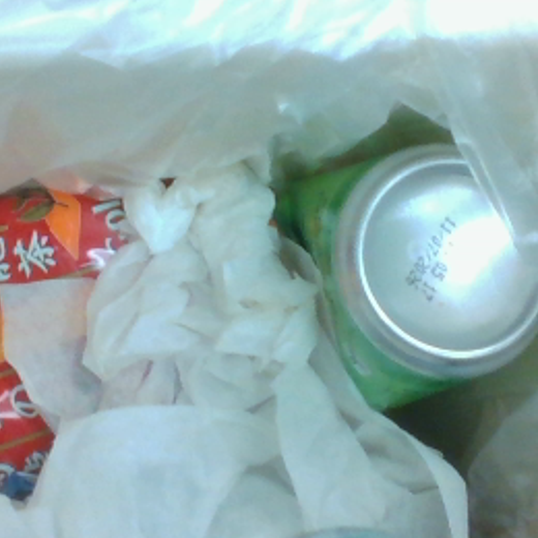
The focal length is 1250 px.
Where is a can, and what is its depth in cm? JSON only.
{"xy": [435, 303], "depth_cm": 33.6}
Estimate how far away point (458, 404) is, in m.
0.408
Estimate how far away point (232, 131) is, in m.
0.331
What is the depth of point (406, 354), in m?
0.333
